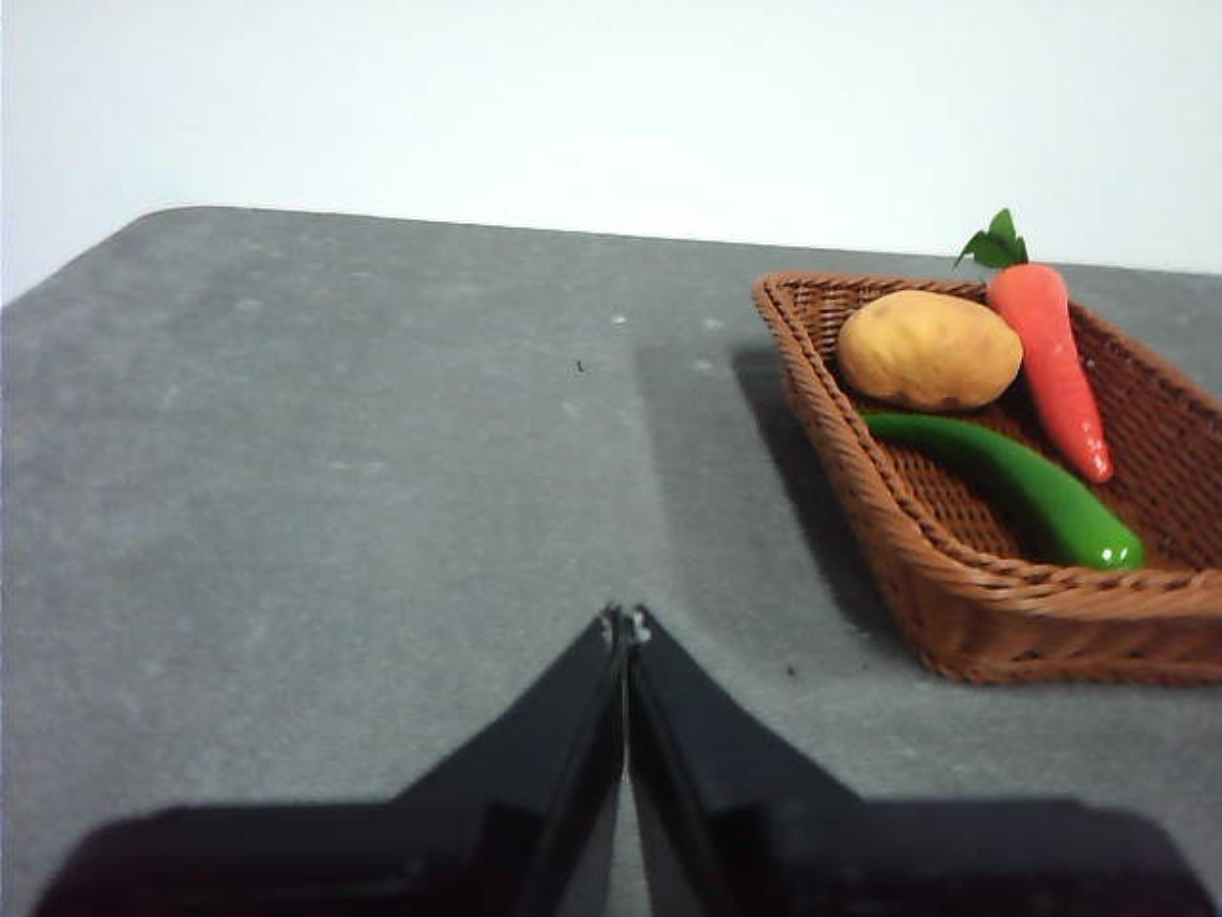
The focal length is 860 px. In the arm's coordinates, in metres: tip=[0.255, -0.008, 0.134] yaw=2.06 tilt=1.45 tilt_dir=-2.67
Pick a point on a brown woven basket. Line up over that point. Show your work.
Brown woven basket: pixel (986, 612)
Spot straight below the gripper: below the image
Offset right in the image ≈ 0.119 m
Offset up in the image ≈ 0.110 m
Image right, in the arm's axes = (cos(yaw), sin(yaw)) = (cos(2.06), sin(2.06)) = (-0.470, 0.883)
Image up, in the arm's axes = (-sin(yaw), cos(yaw)) = (-0.883, -0.470)
Move = offset right × image right + offset up × image up = 0.119 × (-0.470, 0.883) + 0.110 × (-0.883, -0.470) = (-0.153, 0.053) m
New position = tip + move = (0.255, -0.008) + (-0.153, 0.053) = (0.102, 0.045) m
Length of the move = √((-0.153)² + 0.053²) = 0.162 m
Lined up already (within 0.02 m)? 0.162 ≥ 0.02, so no
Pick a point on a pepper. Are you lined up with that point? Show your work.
Pepper: pixel (1075, 530)
Spot straight below the gripper: below the image
Offset right in the image ≈ 0.179 m
Offset up in the image ≈ 0.174 m
Image right, in the arm's axes = (cos(yaw), sin(yaw)) = (cos(2.06), sin(2.06)) = (-0.470, 0.883)
Image up, in the arm's axes = (-sin(yaw), cos(yaw)) = (-0.883, -0.470)
Move = offset right × image right + offset up × image up = 0.179 × (-0.470, 0.883) + 0.174 × (-0.883, -0.470) = (-0.238, 0.076) m
New position = tip + move = (0.255, -0.008) + (-0.238, 0.076) = (0.017, 0.068) m
Length of the move = √((-0.238)² + 0.076²) = 0.250 m
Lined up (within 0.02 m)? 0.250 ≥ 0.02, so no
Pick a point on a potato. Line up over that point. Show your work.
Potato: pixel (927, 352)
Spot straight below the gripper: below the image
Offset right in the image ≈ 0.160 m
Offset up in the image ≈ 0.309 m
Image right, in the arm's axes = (cos(yaw), sin(yaw)) = (cos(2.06), sin(2.06)) = (-0.470, 0.883)
Image up, in the arm's axes = (-sin(yaw), cos(yaw)) = (-0.883, -0.470)
Move = offset right × image right + offset up × image up = 0.160 × (-0.470, 0.883) + 0.309 × (-0.883, -0.470) = (-0.348, -0.004) m
New position = tip + move = (0.255, -0.008) + (-0.348, -0.004) = (-0.093, -0.012) m
Length of the move = √((-0.348)² + (-0.004)²) = 0.348 m
Lined up already (within 0.02 m)? 0.348 ≥ 0.02, so no
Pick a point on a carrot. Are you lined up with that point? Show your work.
Carrot: pixel (1028, 295)
Spot straight below the gripper: below the image
Offset right in the image ≈ 0.221 m
Offset up in the image ≈ 0.349 m
Image right, in the arm's axes = (cos(yaw), sin(yaw)) = (cos(2.06), sin(2.06)) = (-0.470, 0.883)
Image up, in the arm's axes = (-sin(yaw), cos(yaw)) = (-0.883, -0.470)
Move = offset right × image right + offset up × image up = 0.221 × (-0.470, 0.883) + 0.349 × (-0.883, -0.470) = (-0.412, 0.031) m
New position = tip + move = (0.255, -0.008) + (-0.412, 0.031) = (-0.157, 0.023) m
Length of the move = √((-0.412)² + 0.031²) = 0.413 m
Lined up (within 0.02 m)? 0.413 ≥ 0.02, so no
